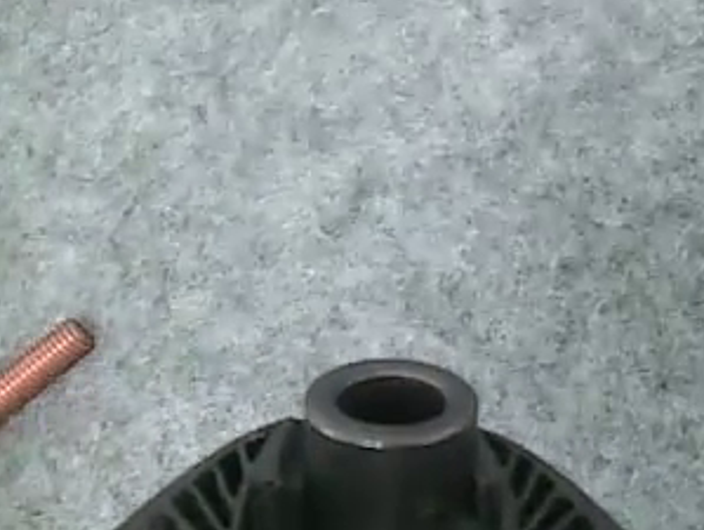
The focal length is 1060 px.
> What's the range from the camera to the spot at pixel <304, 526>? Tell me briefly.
Looks like 4.4 in.
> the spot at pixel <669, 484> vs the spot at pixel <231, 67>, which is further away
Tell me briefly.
It's the spot at pixel <231, 67>.
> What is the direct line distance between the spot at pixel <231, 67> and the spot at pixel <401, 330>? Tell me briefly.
Best guess: 3.4 in.
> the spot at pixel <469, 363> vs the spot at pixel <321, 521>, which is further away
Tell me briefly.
The spot at pixel <469, 363> is the farther one.
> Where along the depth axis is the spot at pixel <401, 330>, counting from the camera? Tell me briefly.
It's roughly 9.4 in from the lens.
